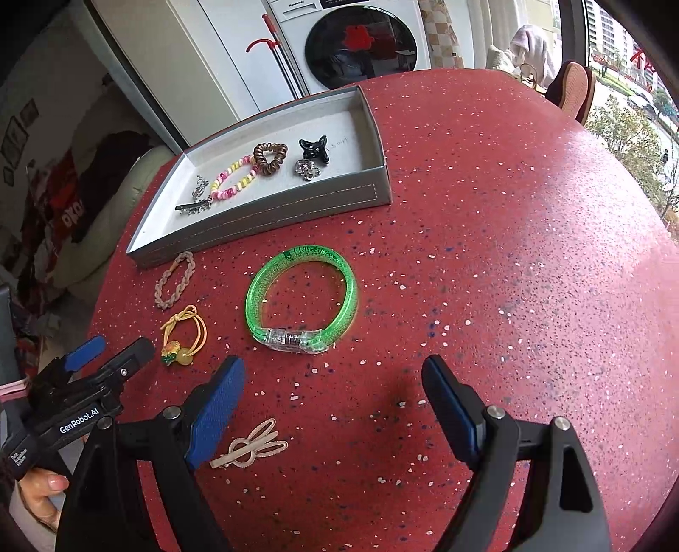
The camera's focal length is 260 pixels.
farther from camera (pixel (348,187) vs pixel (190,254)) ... pixel (190,254)
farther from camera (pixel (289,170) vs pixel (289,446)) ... pixel (289,170)
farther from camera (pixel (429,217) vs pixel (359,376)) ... pixel (429,217)
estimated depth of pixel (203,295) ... 21 centimetres
